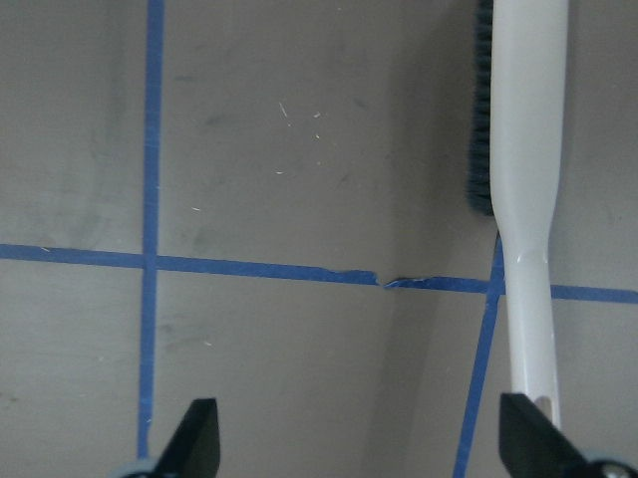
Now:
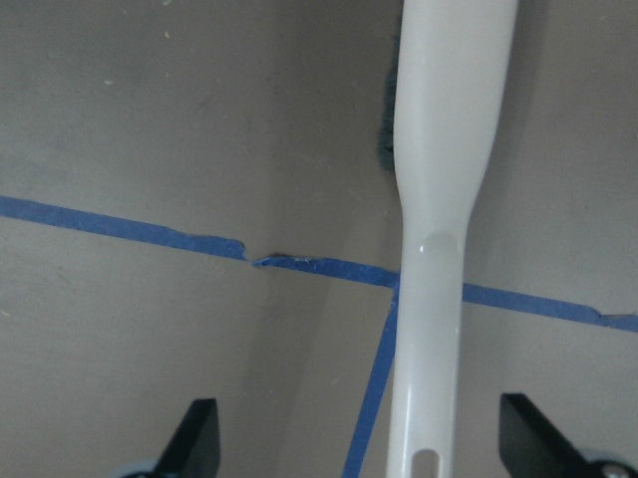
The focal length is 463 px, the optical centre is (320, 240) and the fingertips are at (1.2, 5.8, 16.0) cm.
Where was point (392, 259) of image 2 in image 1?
[483, 272]
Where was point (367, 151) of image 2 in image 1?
[460, 197]
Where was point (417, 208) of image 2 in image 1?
[512, 236]
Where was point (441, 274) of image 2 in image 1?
[534, 279]
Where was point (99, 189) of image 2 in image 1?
[273, 247]
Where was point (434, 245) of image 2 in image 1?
[527, 260]
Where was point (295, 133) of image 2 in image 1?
[408, 192]
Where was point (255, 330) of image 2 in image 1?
[388, 335]
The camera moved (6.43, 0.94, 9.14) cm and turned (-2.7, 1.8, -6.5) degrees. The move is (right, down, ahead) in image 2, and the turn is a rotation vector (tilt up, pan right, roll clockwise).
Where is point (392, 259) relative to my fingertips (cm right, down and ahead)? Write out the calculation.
In image 1: (483, 272)
Lens distortion: small
With the camera's turn undone = (483, 272) rotated by (2.7, -1.8, 6.5) degrees = (463, 267)
Parallax in x = 463 − 392 = 71 px
Pixels from centre = 463 − 320 = 143 px
Depth = (focal length × move right − pixels from centre × move ahead) ÷ parallax = (463 × 6.43 − 143 × 9.14) ÷ 71 = (2977.09 − 1307.02) ÷ 71 = 1670.07 ÷ 71 = 23.5 cm
Right of the camera = (x − centre x) × depth ÷ focal length = (392 − 320) × 23.5 ÷ 463 = 3.7 cm
Down from the camera = (y − centre y) × depth ÷ focal length = (259 − 240) × 23.5 ÷ 463 = 1.0 cm
From the fingertips = (right, down, depth) − fingertips = (3.7, 1.0, 23.5) − (1.2, 5.8, 16.0) = (2.5, -4.8, 7.5) cm
Between the fingers? no
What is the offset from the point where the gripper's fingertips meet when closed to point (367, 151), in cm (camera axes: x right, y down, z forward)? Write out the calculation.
In image 1: (460, 197)
Lens distortion: small
With the camera's turn undone = (460, 197) rotated by (2.7, -1.8, 6.5) degrees = (450, 191)
Parallax in x = 450 − 367 = 83 px
Pixels from centre = 450 − 320 = 130 px
Depth = (focal length × move right − pixels from centre × move ahead) ÷ parallax = (463 × 6.43 − 130 × 9.14) ÷ 83 = (2977.09 − 1188.2) ÷ 83 = 1788.89 ÷ 83 = 21.6 cm
Right of the camera = (x − centre x) × depth ÷ focal length = (367 − 320) × 21.6 ÷ 463 = 2.2 cm
Down from the camera = (y − centre y) × depth ÷ focal length = (151 − 240) × 21.6 ÷ 463 = -4.2 cm
From the fingertips = (right, down, depth) − fingertips = (2.2, -4.2, 21.6) − (1.2, 5.8, 16.0) = (1.0, -10.0, 5.6) cm
Between the fingers? no
